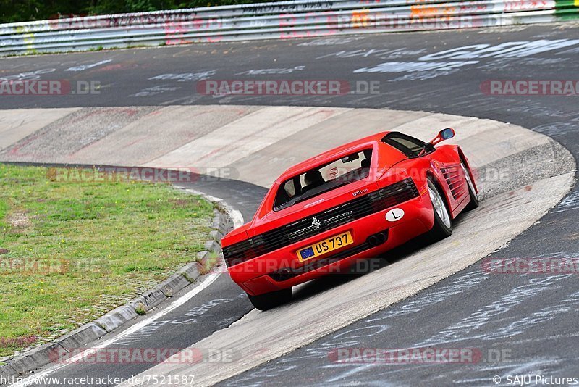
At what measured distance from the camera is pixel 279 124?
130 ft

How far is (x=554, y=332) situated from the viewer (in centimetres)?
1057

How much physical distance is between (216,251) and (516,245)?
901 cm

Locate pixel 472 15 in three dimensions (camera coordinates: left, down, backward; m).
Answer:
(-4.82, -4.66, -48.03)

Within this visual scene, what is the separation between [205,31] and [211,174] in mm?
22943

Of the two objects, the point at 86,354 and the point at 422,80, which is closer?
the point at 86,354

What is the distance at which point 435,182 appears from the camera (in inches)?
707

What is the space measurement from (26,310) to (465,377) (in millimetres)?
9330

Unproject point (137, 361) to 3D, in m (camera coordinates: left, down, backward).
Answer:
(1.24, 1.37, -14.94)

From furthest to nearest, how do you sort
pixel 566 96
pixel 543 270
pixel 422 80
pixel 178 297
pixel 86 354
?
pixel 422 80 > pixel 566 96 > pixel 178 297 > pixel 86 354 > pixel 543 270

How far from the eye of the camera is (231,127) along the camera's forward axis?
41187mm

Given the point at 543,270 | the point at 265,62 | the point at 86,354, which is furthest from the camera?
the point at 265,62

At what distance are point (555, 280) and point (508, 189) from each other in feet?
30.8

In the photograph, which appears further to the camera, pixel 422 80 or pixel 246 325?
pixel 422 80

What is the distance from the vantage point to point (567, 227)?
15492 mm

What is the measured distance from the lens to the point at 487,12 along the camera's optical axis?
47.5 m

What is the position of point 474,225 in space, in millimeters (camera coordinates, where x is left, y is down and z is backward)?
(-1852, 315, -18328)

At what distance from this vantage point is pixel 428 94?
125 feet

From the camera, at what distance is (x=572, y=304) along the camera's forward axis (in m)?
11.4

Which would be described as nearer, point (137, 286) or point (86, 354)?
point (86, 354)

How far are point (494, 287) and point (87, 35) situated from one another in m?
51.9

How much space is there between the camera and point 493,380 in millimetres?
9477

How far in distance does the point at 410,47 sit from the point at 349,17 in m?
7.05
